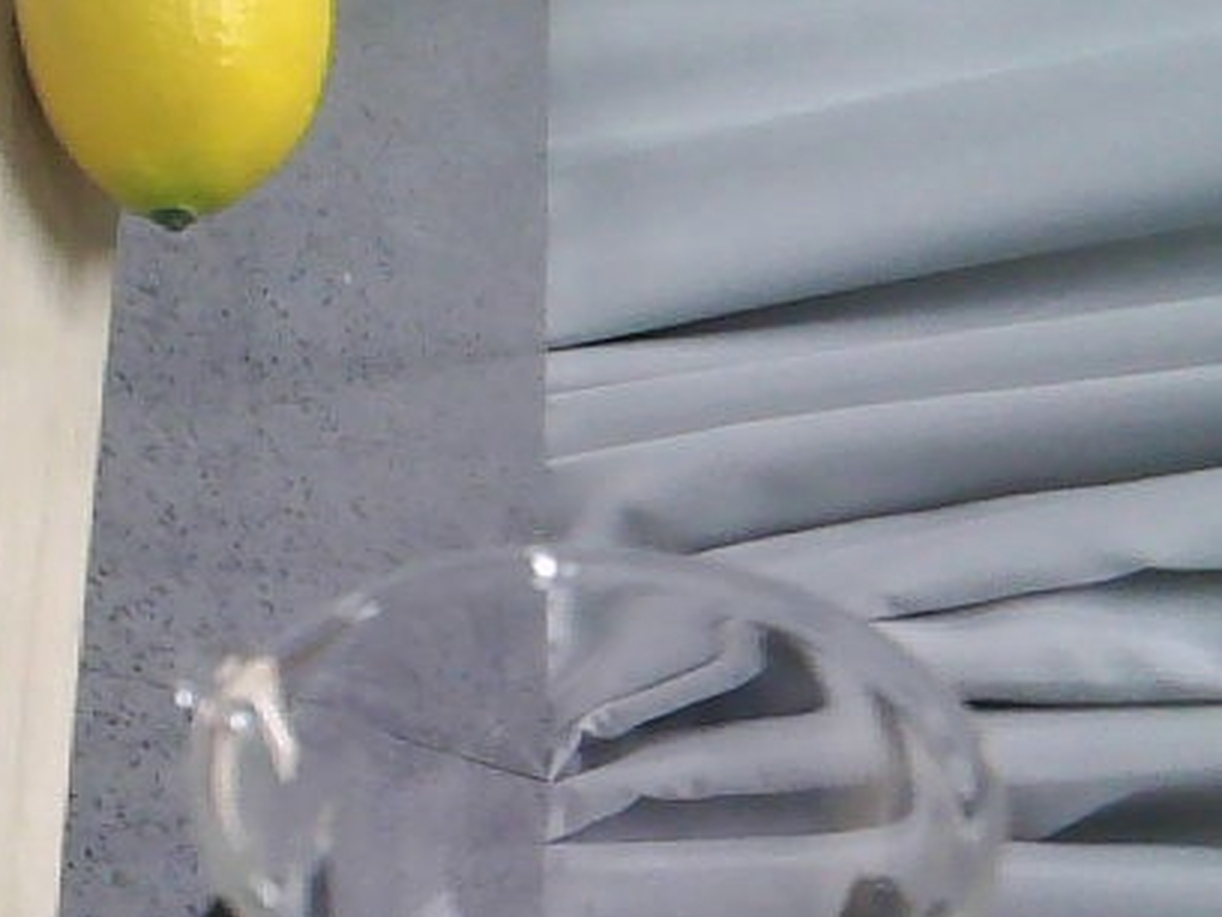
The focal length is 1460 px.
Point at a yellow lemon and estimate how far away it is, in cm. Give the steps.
Location: (172, 19)
Edges: (28, 64), (327, 64)
Size in pixels = 327 - 28 = 299 px
Real size: about 6.1 cm
Distance = focal length * real size / size in pixels = 1460 * 6.1 / 299 = 29.8 cm
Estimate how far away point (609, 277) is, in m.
0.69
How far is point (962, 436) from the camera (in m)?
0.60
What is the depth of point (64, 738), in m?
0.32
